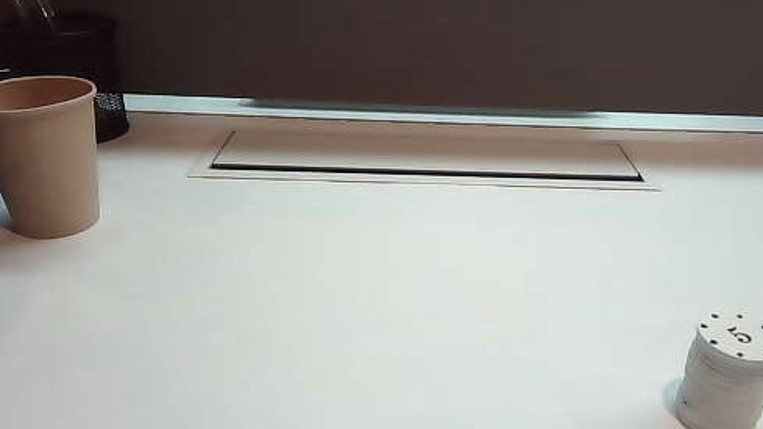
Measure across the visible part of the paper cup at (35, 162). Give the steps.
Physical size ≈ 11.1 cm
Edge pixels: (35, 77), (35, 237)
Apparent size = 237 - 77 = 160 px
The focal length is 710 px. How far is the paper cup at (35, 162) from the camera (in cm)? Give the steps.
Depth = focal length * physical size / apparent size = 710 * 11.1 / 160 = 49.3 cm
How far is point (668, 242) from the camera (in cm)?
52.0
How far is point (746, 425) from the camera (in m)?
0.334
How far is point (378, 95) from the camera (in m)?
0.705
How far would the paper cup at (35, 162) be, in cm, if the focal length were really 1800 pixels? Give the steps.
Depth = focal length * physical size / apparent size = 1800 * 11.1 / 160 = 124.9 cm
